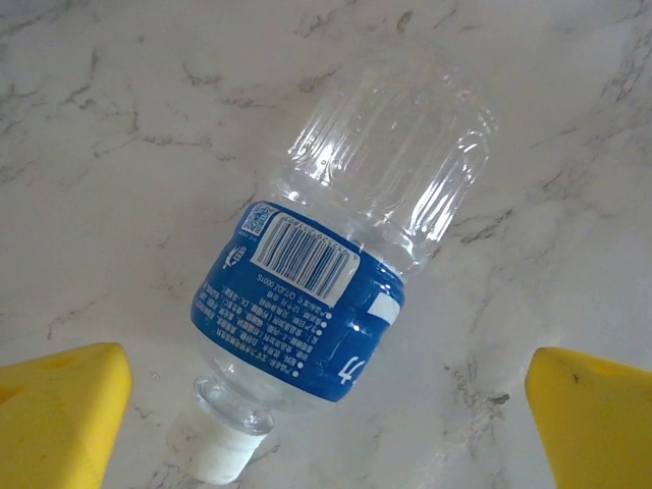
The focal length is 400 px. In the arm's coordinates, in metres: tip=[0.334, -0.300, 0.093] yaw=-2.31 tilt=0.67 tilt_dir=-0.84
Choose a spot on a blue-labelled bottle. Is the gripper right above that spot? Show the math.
Blue-labelled bottle: pixel (297, 301)
Going straight down, the gripper lands at: (322, 355)
Offset right in the picture ≈ -0.008 m
Offset up in the picture ≈ 0.016 m
Picture right, in the arm's axes = (cos(yaw), sin(yaw)) = (cos(-2.31), sin(-2.31)) = (-0.674, -0.739)
Picture up, in the arm's axes = (-sin(yaw), cos(yaw)) = (0.739, -0.674)
Move = offset right × picture right + offset up × picture up = -0.008 × (-0.674, -0.739) + 0.016 × (0.739, -0.674) = (0.017, -0.005) m
New position = tip + move = (0.334, -0.300) + (0.017, -0.005) = (0.351, -0.305) m
Distance to move = √(0.017² + (-0.005)²) = 0.018 m
Lined up (within 0.02 m)? 0.018 < 0.02, so yes
